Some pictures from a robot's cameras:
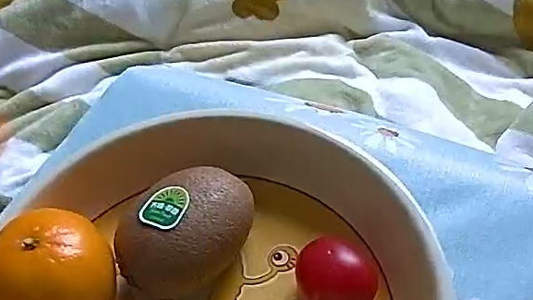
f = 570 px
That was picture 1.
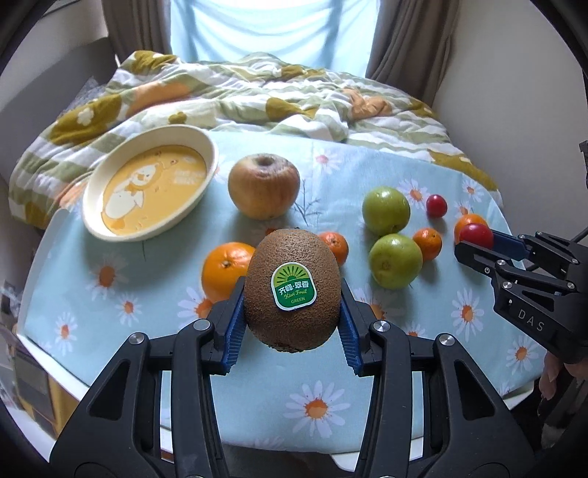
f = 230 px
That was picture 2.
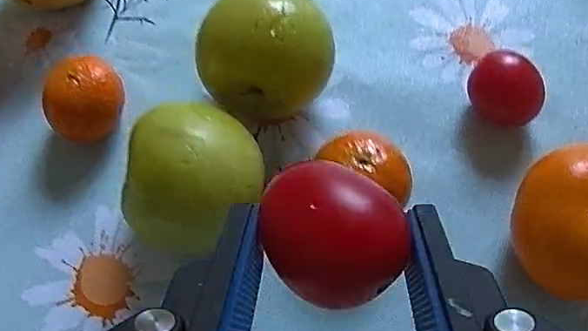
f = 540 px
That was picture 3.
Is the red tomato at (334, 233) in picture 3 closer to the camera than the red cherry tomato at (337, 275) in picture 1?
yes
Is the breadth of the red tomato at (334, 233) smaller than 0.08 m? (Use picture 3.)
yes
